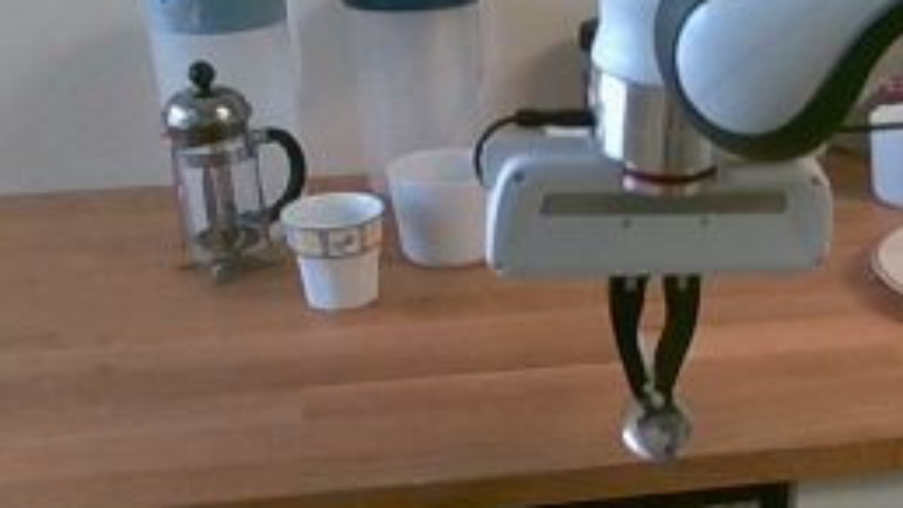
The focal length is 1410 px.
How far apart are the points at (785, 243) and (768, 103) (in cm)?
21.5
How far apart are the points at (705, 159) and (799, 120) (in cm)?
14.7
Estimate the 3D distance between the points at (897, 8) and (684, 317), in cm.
30.4
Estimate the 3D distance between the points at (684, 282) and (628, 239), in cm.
4.9
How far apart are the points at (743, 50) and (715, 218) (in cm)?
21.0
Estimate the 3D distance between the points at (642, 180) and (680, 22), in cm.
16.9
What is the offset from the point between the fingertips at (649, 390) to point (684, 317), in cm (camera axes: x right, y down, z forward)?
2.2, -4.6, -3.7
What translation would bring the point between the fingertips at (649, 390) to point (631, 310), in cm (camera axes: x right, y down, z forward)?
-1.0, -5.0, -4.5
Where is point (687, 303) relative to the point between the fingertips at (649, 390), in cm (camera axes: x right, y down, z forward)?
2.4, -5.5, -4.2
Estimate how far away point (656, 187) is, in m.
0.800
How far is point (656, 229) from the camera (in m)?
0.811
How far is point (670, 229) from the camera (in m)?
0.812
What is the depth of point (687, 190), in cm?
80.4
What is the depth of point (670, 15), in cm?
63.0
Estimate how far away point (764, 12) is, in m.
0.605
